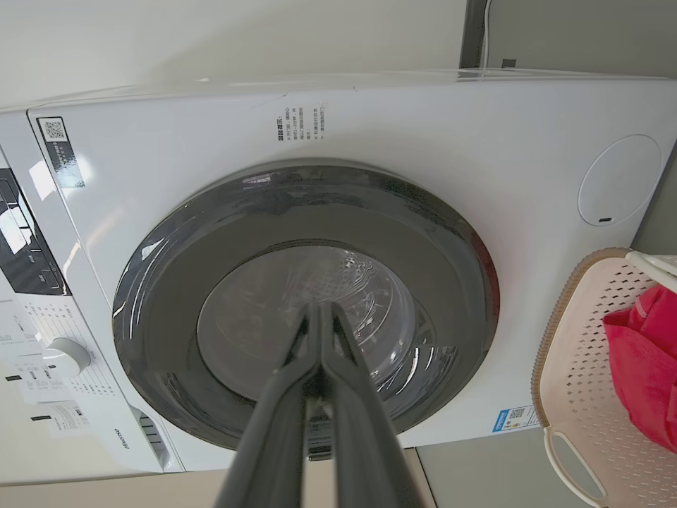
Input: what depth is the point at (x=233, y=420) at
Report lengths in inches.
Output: 21
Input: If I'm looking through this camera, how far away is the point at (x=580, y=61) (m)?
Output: 0.63
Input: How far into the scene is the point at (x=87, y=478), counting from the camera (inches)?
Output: 59
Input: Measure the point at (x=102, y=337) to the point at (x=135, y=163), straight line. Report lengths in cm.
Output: 26
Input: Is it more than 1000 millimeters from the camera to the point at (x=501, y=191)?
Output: No
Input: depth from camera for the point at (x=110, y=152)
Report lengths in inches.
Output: 14
